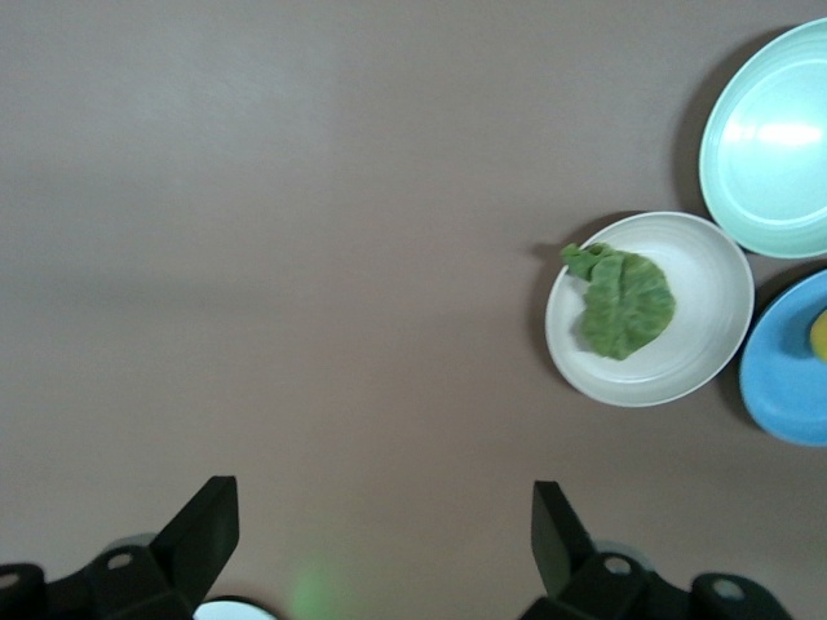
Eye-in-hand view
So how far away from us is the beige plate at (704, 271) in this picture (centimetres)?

48.7cm

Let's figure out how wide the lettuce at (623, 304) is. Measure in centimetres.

8.2cm

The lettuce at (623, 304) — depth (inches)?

19.2in

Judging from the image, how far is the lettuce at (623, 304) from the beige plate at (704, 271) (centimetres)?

8.6cm

